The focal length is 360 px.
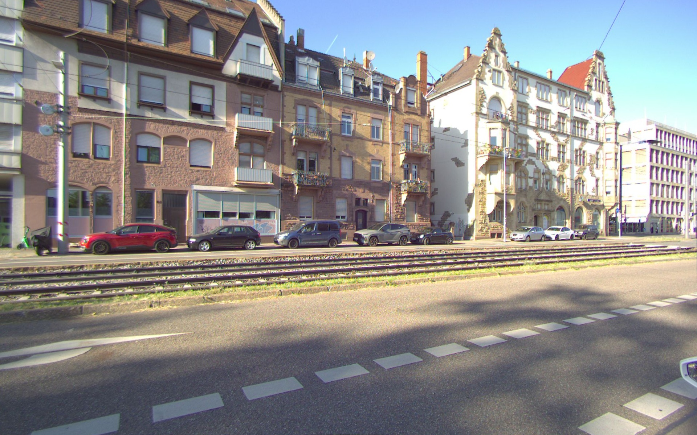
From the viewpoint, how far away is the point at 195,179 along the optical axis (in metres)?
23.9

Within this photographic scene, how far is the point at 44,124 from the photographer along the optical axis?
17275mm

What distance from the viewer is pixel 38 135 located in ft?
65.1

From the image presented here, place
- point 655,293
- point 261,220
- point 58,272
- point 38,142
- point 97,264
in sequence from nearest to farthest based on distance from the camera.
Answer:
point 655,293
point 58,272
point 97,264
point 38,142
point 261,220

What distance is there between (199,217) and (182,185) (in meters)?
2.30

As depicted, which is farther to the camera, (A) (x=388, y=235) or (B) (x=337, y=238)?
(A) (x=388, y=235)

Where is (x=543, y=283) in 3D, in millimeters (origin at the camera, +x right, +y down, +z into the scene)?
(4548, 1436, 8456)

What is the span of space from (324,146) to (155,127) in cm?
1153

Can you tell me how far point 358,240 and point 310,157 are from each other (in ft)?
24.6

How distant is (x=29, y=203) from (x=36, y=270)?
42.9 feet

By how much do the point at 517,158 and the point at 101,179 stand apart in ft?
123

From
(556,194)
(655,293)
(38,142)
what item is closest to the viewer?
(655,293)

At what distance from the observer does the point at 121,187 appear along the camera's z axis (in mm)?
21704

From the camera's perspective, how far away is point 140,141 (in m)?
22.5

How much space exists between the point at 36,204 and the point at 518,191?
42.3 metres

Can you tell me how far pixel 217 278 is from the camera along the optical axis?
32.1 feet

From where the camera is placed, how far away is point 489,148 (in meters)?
36.3

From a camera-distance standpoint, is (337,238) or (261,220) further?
(261,220)

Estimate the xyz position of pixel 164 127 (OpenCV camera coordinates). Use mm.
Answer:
(-12020, -5737, 22973)

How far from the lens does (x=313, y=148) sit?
92.2 ft

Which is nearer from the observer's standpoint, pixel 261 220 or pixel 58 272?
pixel 58 272

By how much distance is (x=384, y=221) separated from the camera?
26.0 meters

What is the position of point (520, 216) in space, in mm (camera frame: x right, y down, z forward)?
(19792, -367, 41844)
